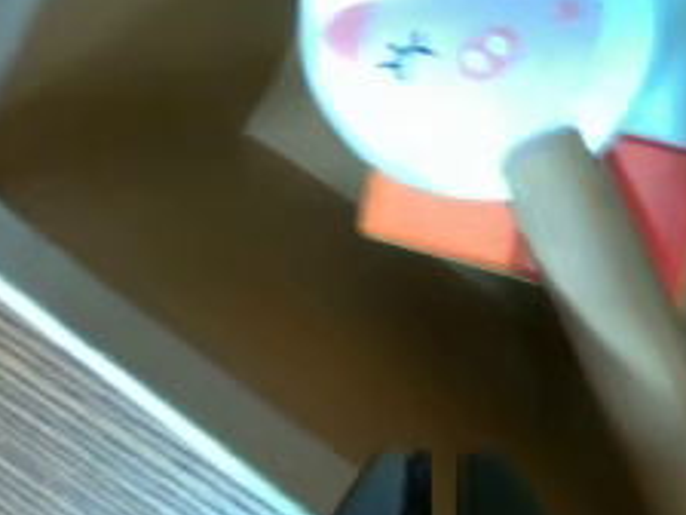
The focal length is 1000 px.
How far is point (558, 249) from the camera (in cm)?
12.9
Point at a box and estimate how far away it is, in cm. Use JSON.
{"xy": [130, 191], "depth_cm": 15.0}
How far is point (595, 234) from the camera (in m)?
0.128
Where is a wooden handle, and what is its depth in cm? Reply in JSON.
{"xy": [626, 329], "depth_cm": 12.5}
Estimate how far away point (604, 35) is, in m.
0.131
